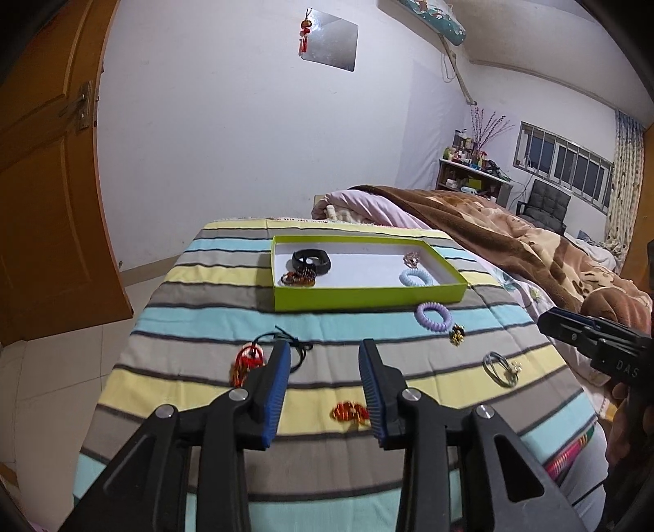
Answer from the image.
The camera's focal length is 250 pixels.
Measured from the camera, the glossy red ornament at (348, 411) is 7 in away.
Measured from the camera, the striped woven cloth at (196, 295) is 11 in away.
Measured from the camera, the gold charm at (456, 334) is 11 in away.
Measured from the camera, the grey elastic at (499, 368) is 9 in away.
Measured from the camera, the point at (202, 191) is 44 in away.
